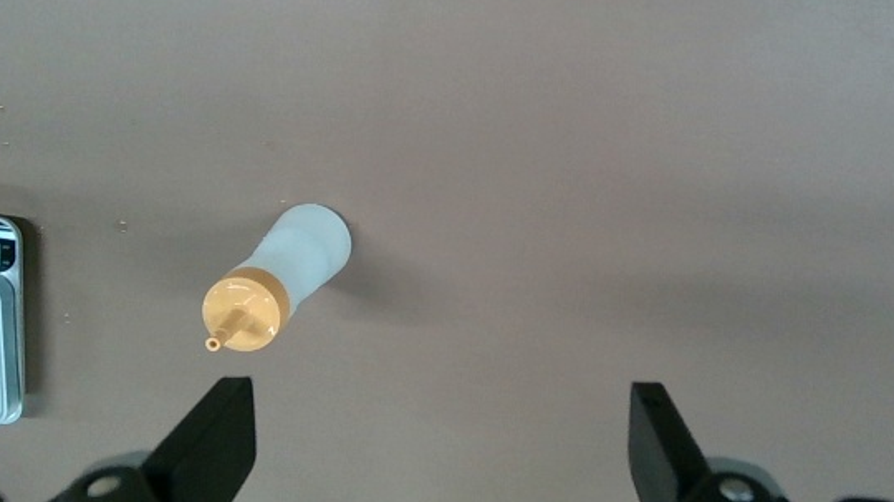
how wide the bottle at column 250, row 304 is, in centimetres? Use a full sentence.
A grasp on the bottle at column 250, row 304 requires a jaw opening of about 4.7 centimetres.

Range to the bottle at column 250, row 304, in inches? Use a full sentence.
The bottle at column 250, row 304 sits 16.4 inches from the camera.

